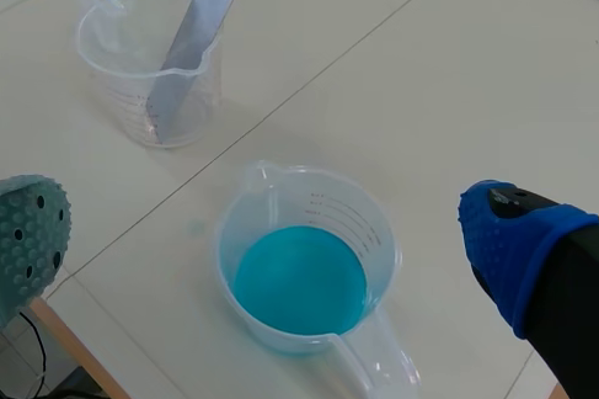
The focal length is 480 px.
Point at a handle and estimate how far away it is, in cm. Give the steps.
Position in the image: (389, 378)
Endpoints: (360, 386), (413, 364)
Apparent span = √((413 - 360)² + (386 - 364)²) = 57 px
True span ≈ 2.6 cm
Depth = focal length × true span / apparent span = 480 × 2.6 / 57 = 21.9 cm
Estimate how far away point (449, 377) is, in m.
0.30
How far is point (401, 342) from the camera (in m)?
0.31
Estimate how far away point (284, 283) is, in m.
0.31
